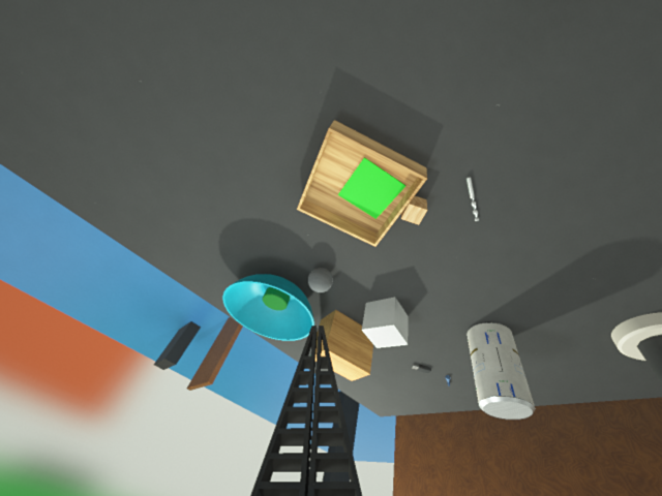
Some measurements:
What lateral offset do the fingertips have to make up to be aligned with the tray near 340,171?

right 0.7 in

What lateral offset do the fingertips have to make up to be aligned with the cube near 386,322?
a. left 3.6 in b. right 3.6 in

b

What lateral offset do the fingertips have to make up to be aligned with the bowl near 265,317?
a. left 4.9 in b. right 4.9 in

a

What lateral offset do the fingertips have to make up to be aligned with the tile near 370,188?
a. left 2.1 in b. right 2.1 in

b

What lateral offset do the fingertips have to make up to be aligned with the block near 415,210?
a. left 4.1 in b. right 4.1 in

b

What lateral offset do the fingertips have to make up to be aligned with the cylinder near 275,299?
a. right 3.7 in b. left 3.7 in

b

